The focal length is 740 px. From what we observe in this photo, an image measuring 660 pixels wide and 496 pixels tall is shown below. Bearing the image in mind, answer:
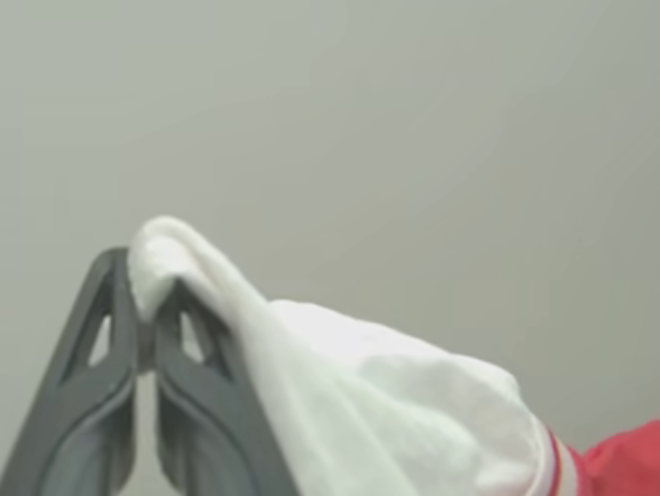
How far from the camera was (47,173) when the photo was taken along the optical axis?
1.549 ft

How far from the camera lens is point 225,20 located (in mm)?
486

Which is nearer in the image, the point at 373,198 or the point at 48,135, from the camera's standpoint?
the point at 48,135

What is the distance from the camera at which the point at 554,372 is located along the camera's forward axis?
0.683 meters

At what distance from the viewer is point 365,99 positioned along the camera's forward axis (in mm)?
557

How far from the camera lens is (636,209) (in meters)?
0.683

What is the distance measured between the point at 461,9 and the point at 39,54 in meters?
0.304

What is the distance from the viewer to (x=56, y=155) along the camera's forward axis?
46.8cm

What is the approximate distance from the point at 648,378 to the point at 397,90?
35.1cm

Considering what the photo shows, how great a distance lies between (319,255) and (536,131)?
19.7 cm

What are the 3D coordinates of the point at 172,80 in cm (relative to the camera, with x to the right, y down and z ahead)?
(-10.2, -11.4, 47.9)

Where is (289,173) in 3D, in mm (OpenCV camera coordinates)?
(-29, -56, 548)

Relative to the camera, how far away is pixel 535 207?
2.107ft

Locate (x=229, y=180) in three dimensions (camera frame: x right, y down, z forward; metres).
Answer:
(-0.070, -0.050, 0.529)

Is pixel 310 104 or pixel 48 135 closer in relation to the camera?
pixel 48 135

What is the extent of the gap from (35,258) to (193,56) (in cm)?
17.8

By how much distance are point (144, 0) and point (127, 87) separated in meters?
0.057

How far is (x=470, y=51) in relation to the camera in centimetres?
58.3

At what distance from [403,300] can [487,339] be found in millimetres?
84

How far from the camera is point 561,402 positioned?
0.692 metres
